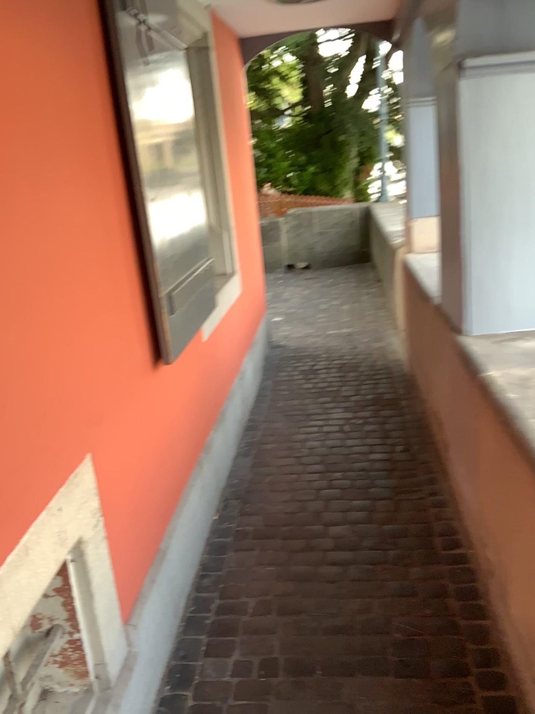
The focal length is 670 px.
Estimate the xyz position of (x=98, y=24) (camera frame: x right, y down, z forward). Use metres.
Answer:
(-0.46, -0.91, 1.85)

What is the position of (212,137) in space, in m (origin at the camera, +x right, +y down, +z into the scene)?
(-0.28, -1.10, 3.38)

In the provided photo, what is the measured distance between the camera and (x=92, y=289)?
5.52ft

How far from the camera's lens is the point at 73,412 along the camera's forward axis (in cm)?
151

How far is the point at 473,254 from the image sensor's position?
2.42 meters

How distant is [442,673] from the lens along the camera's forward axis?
73.5 inches

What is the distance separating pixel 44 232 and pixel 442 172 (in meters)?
1.65

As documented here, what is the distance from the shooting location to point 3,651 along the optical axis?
3.96 ft

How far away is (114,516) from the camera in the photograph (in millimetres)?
1713

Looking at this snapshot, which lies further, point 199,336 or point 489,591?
point 199,336

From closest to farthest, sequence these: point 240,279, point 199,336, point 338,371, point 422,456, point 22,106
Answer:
point 22,106 → point 199,336 → point 422,456 → point 240,279 → point 338,371

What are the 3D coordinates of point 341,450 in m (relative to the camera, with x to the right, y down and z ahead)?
(0.36, 0.46, 3.32)

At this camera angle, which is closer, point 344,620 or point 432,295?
point 344,620

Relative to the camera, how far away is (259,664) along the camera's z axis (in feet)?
6.43

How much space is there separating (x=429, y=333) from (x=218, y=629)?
5.67 ft

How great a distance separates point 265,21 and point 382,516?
3000mm

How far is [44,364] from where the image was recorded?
1.39 m

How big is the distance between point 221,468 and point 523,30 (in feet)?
6.82

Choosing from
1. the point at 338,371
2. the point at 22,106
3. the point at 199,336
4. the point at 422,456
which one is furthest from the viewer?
the point at 338,371

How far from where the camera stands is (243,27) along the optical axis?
160 inches

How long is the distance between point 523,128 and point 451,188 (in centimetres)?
31

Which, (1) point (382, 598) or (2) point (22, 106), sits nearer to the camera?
(2) point (22, 106)

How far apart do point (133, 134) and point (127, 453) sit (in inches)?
35.9
